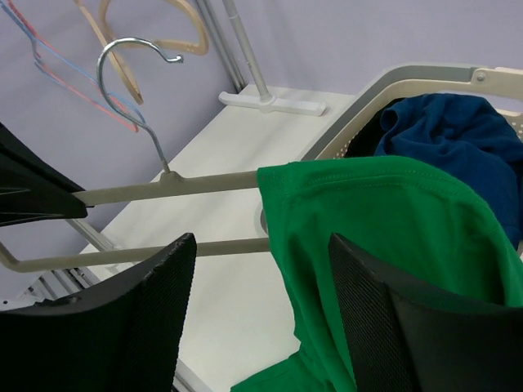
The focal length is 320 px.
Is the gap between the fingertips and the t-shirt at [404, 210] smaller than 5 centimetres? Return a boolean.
False
